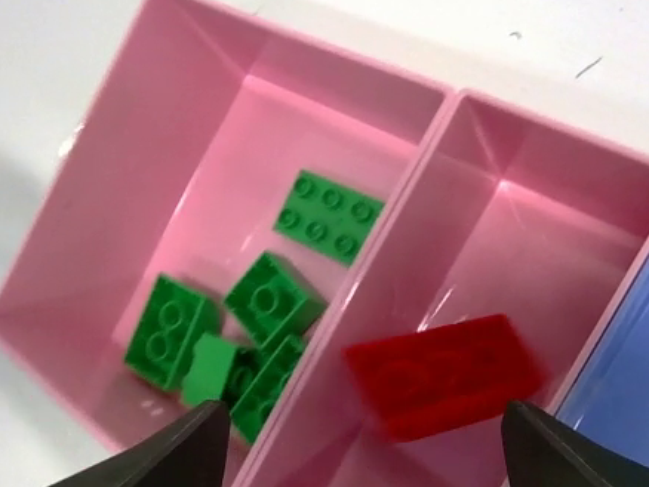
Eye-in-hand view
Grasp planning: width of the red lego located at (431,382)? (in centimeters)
3.5

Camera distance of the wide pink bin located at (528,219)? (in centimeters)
23.8

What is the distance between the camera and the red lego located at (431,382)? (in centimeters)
19.6

